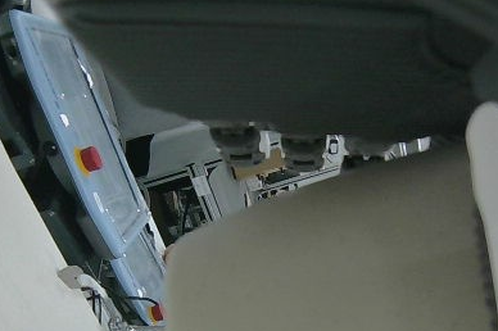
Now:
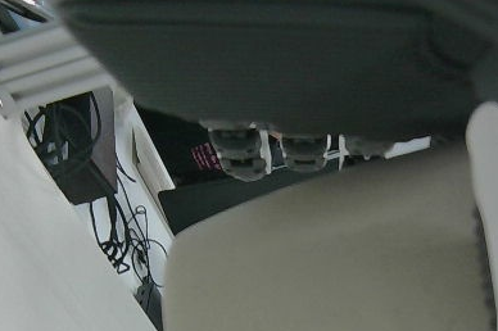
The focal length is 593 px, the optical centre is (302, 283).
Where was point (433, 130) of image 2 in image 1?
on the gripper
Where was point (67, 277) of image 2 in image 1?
out of view
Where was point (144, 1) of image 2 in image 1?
on the gripper
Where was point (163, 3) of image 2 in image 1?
on the gripper
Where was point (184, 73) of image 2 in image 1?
on the gripper
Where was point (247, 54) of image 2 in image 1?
on the gripper
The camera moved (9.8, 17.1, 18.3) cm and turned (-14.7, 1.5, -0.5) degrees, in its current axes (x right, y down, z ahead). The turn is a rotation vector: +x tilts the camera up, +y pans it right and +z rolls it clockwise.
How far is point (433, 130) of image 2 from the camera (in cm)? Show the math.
Match in image 1: it moves with the camera, so can't triangulate
Depth by eye ≈ 9.8 cm
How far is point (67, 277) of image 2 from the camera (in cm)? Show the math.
Match in image 1: out of view, so can't triangulate
Depth by eye ≈ 62.5 cm
